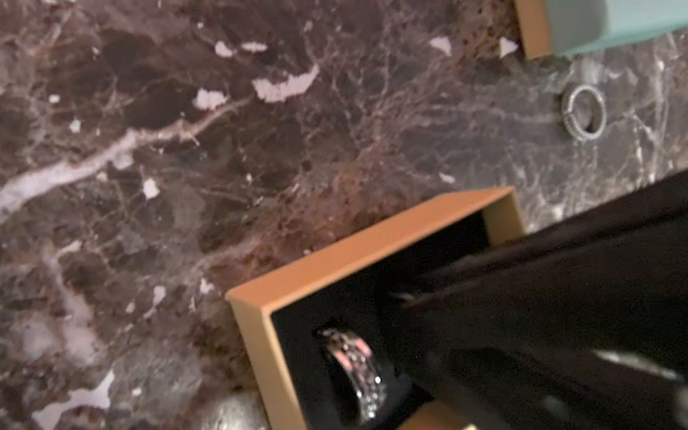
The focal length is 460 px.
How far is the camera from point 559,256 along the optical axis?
94mm

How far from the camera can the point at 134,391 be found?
104 mm

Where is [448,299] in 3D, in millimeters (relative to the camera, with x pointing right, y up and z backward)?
(20, -17, -107)

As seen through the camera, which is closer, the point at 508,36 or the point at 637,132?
the point at 508,36

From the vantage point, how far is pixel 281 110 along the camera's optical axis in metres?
0.13

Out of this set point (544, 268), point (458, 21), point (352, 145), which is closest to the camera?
point (544, 268)

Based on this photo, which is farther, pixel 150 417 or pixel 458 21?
pixel 458 21

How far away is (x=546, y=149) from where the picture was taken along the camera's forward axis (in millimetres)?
185

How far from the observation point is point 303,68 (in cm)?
13.3

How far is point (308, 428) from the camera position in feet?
0.34

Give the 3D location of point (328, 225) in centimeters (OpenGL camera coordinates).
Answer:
(-0.6, -0.3, -13.6)

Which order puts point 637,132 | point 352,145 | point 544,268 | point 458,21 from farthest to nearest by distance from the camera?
point 637,132
point 458,21
point 352,145
point 544,268

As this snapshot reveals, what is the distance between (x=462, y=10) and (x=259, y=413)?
13.5cm

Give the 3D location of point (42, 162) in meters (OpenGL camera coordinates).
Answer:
(-0.069, 0.011, -0.094)

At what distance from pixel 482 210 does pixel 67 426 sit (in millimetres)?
119

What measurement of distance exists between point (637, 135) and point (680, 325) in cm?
16.5

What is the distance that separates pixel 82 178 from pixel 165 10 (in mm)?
46

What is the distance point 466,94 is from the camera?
166 millimetres

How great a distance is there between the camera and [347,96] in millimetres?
141

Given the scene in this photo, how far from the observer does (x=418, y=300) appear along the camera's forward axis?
0.12 meters

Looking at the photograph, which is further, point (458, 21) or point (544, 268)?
point (458, 21)

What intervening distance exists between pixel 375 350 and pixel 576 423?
45 mm

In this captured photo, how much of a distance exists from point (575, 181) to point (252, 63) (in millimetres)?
128
